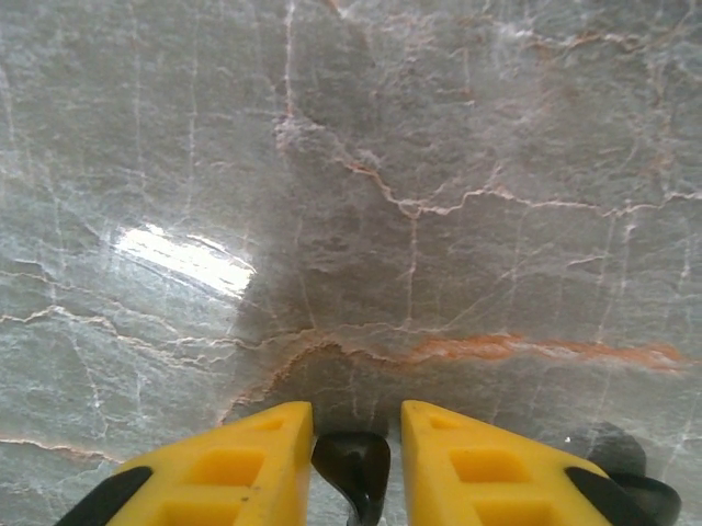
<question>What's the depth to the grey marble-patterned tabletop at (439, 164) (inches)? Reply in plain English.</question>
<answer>About 3.0 inches.</answer>
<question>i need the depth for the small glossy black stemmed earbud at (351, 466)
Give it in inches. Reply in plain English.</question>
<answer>Estimated at 3.4 inches.</answer>
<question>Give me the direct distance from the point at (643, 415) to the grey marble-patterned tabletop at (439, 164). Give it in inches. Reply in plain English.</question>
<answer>The distance is about 2.7 inches.</answer>
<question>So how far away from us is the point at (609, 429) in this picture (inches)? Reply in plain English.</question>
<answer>Somewhere near 3.6 inches.</answer>
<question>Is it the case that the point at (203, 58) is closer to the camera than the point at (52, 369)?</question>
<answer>yes</answer>
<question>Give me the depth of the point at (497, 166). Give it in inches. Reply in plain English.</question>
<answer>Depth: 2.9 inches.</answer>
